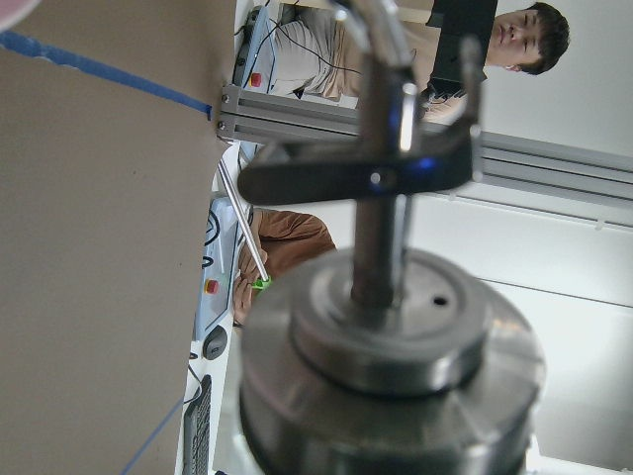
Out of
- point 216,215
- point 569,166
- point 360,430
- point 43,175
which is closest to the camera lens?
point 360,430

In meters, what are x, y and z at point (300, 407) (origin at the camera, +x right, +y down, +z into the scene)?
(-0.004, 0.043, 0.114)

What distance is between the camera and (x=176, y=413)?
64.0cm

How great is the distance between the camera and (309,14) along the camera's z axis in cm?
147.8

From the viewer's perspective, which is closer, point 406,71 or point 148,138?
point 406,71

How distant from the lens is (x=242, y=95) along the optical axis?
0.56 metres

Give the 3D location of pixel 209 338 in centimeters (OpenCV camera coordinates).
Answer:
(-26.3, 24.9, 110.7)

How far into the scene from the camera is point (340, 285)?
0.14m

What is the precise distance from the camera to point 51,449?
348mm

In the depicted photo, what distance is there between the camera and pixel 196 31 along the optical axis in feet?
1.53

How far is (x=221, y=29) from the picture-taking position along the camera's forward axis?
53.1cm

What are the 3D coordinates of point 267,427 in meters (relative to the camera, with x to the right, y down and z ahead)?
(-0.013, 0.049, 0.117)

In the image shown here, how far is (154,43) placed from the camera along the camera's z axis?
0.39 metres

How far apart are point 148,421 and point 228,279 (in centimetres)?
55.4

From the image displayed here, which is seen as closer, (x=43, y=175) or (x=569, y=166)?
(x=43, y=175)

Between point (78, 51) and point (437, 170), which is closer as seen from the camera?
point (437, 170)

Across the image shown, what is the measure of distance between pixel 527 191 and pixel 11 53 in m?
0.52

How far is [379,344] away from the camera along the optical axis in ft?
0.38

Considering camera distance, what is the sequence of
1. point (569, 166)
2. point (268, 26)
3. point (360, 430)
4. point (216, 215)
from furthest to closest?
point (268, 26), point (216, 215), point (569, 166), point (360, 430)

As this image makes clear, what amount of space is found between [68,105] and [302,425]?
0.27 metres

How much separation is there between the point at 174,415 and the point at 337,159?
61.4cm

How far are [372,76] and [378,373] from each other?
7.5cm

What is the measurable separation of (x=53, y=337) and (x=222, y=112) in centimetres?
33.7
